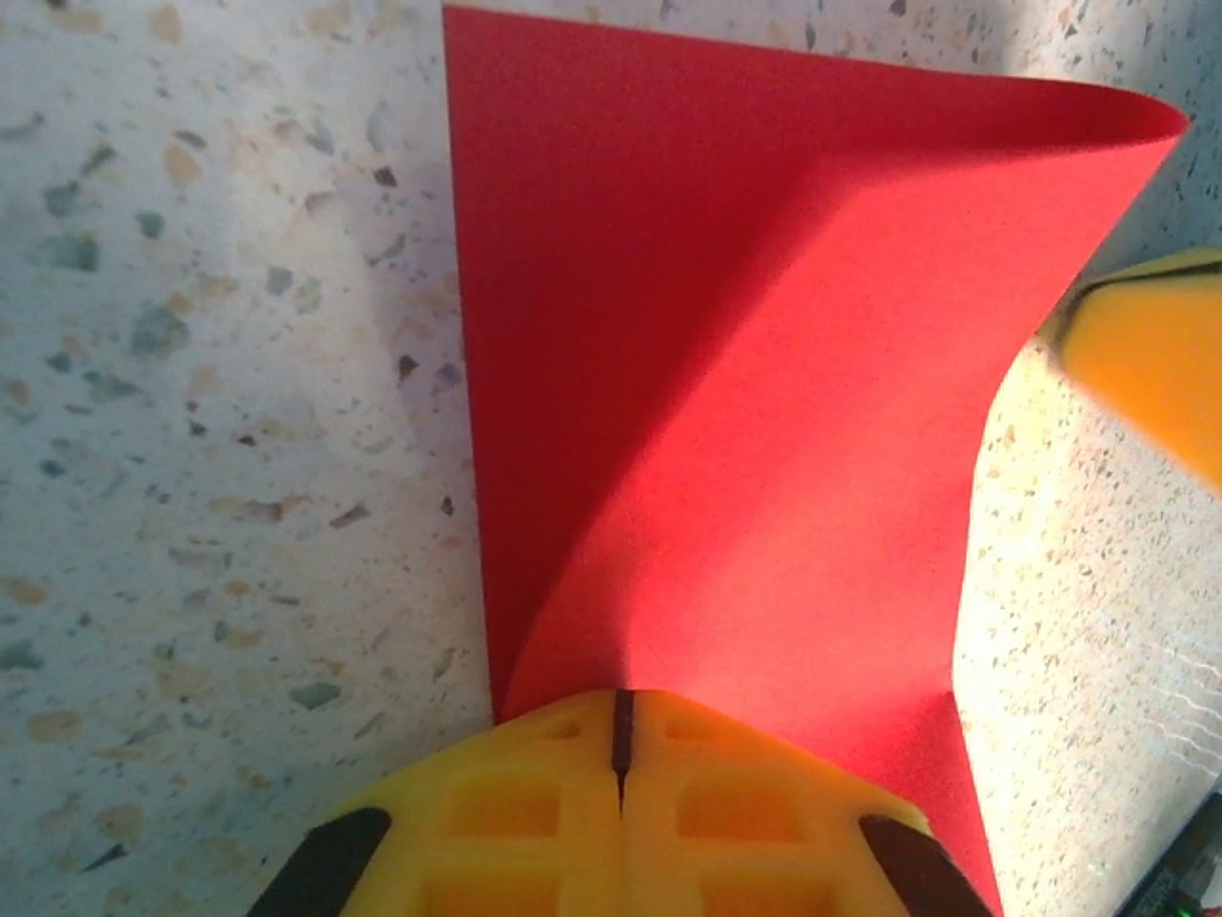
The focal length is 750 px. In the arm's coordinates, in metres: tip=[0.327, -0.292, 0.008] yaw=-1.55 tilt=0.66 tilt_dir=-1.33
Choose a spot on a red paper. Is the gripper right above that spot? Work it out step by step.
Red paper: at (760, 276)
Going straight down, the gripper lands at: (614, 724)
Gap right in the picture ≈ 0.019 m
Gap up in the picture ≈ 0.055 m
Picture right, in the arm's axes = (cos(yaw), sin(yaw)) = (cos(-1.55), sin(-1.55)) = (0.021, -1.000)
Picture up, in the arm's axes = (-sin(yaw), cos(yaw)) = (1.000, 0.021)
Move = gap right × picture right + gap up × picture up = 0.019 × (0.021, -1.000) + 0.055 × (1.000, 0.021) = (0.055, -0.018) m
New position = tip + move = (0.327, -0.292) + (0.055, -0.018) = (0.382, -0.310) m
Distance to move = √(0.055² + (-0.018)²) = 0.058 m
Lined up (within 0.02 m)? 0.058 ≥ 0.02, so no
